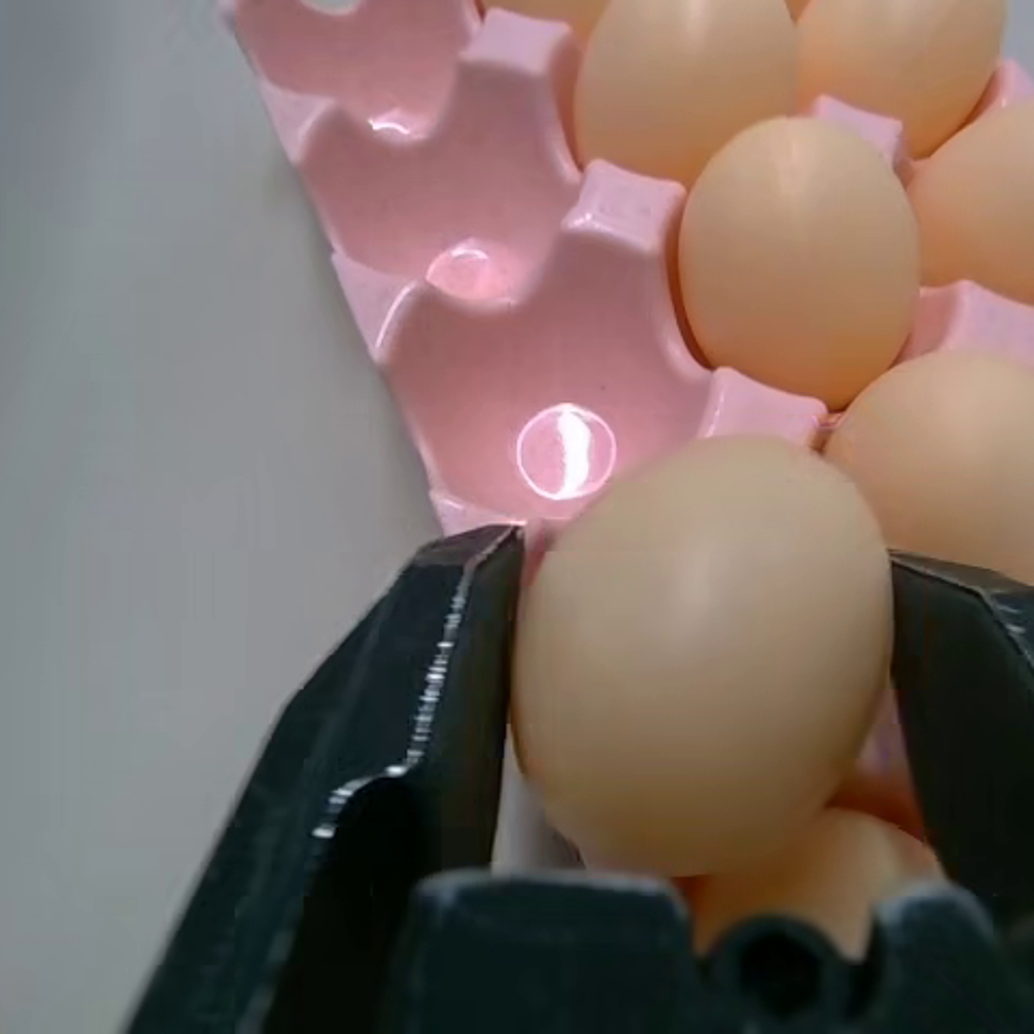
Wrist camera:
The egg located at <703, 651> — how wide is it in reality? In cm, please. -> That'd be about 3.8 cm.
